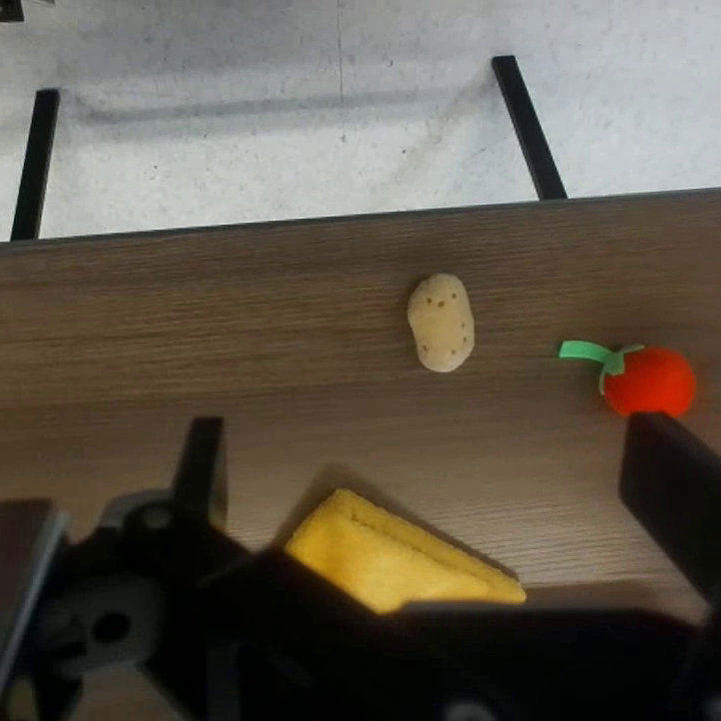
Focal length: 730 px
Operator: Give an estimate of the overall length of the tan potato-like toy at (443, 322). Tell me briefly.
Robot: About 59 millimetres.
Operator: width check, the tan potato-like toy at (443, 322) vs 70 millimetres: is it wider
Robot: no
Operator: Please compute the straight-line distance between the towel at (394, 561) and the red tomato-like toy at (652, 384). Tell me briefly.
Robot: roughly 207 millimetres
